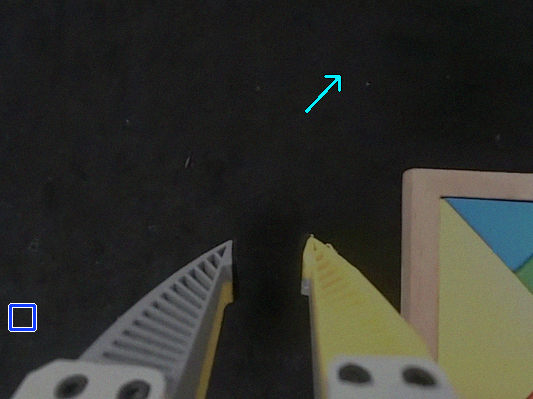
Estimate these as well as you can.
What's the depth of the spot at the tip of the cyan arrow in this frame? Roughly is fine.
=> 15 cm.
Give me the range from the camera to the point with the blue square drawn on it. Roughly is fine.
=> 14 cm.
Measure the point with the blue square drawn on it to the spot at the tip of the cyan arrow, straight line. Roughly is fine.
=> 15 cm.
